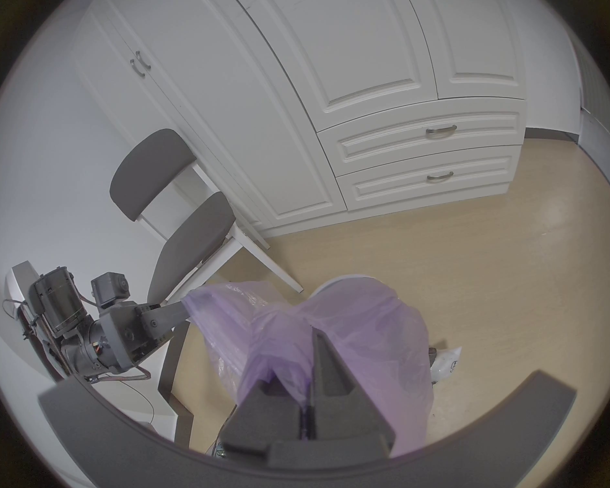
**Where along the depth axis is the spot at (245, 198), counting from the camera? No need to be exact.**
roughly 757 millimeters

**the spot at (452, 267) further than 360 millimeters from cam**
yep

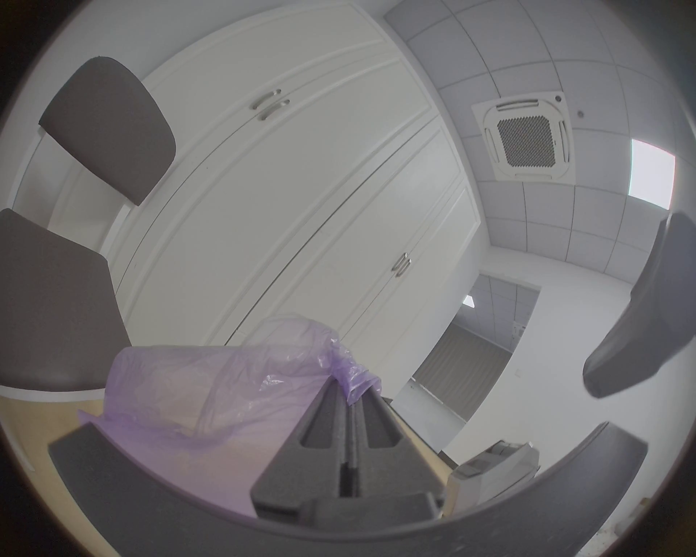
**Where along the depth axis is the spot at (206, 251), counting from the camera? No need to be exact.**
roughly 461 millimeters

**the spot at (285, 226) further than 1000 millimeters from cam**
nope

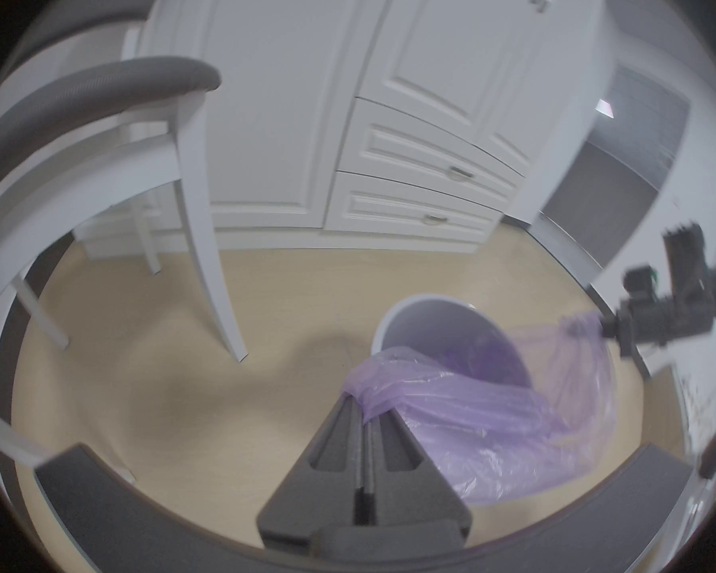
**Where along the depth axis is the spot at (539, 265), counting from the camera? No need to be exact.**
roughly 1259 millimeters

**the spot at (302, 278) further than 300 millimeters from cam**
yep

